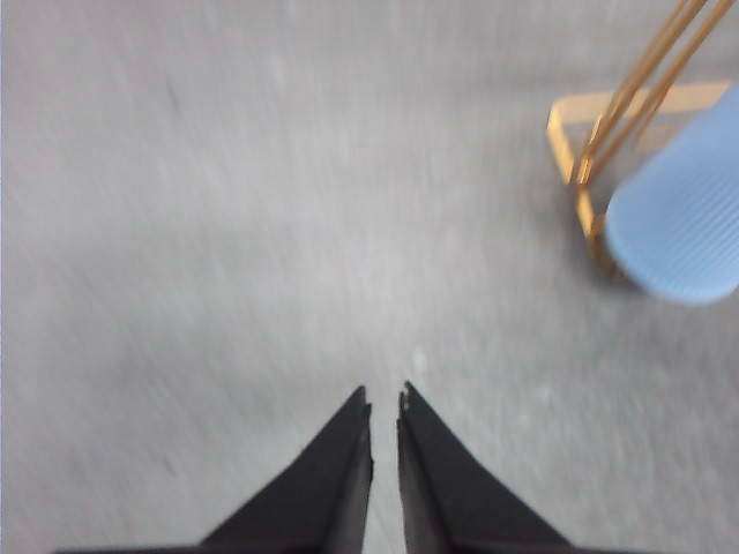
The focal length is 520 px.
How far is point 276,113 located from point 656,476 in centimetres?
34.6

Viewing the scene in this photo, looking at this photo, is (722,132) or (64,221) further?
(64,221)

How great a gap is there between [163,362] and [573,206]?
0.289 meters

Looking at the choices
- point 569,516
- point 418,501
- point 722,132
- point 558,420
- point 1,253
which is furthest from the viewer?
point 1,253

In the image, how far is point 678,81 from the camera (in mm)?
420

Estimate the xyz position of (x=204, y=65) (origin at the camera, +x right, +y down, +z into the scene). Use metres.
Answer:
(-0.139, -0.163, 0.408)

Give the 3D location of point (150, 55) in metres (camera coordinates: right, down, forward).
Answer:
(-0.181, -0.171, 0.409)

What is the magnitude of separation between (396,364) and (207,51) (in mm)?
288

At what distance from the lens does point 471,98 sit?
0.406 m

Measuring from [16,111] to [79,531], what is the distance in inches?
11.70

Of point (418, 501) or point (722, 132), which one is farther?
point (722, 132)

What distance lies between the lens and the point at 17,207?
1.152 feet

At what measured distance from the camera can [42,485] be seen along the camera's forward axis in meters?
0.283

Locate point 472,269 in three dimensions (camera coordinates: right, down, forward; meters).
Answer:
(0.059, -0.005, 0.348)

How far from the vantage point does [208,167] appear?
37.1cm

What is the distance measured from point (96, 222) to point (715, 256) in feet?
1.209

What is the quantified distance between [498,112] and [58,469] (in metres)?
0.369

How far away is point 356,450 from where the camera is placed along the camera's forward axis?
0.094 m

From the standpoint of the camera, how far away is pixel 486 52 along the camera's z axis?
0.426 m

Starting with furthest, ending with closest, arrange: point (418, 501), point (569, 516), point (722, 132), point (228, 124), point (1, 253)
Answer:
point (228, 124)
point (1, 253)
point (569, 516)
point (722, 132)
point (418, 501)

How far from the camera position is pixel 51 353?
0.312m

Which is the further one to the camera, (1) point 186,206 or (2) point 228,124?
(2) point 228,124

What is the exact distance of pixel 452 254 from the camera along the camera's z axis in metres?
0.352
